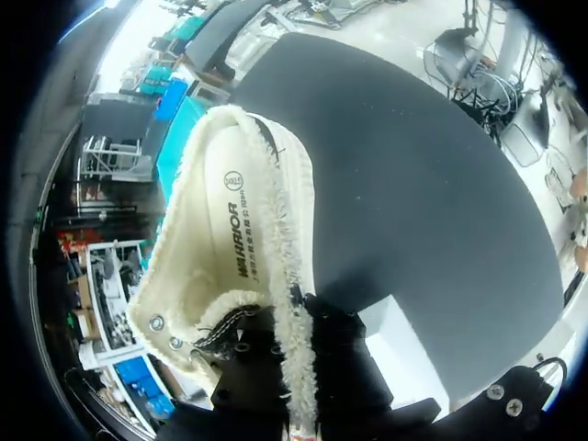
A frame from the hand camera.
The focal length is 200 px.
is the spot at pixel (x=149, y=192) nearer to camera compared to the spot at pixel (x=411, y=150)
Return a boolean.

False

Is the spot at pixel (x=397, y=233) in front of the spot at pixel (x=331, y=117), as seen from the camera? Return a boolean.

True

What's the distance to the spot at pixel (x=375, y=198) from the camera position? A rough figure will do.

0.34 metres

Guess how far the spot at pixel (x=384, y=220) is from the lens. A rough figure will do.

0.33 metres

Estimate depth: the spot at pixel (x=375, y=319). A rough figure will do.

0.33 metres

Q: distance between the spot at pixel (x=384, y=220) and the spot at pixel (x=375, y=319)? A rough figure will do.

0.19 metres

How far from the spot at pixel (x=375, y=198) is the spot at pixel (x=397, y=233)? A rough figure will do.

0.08 metres

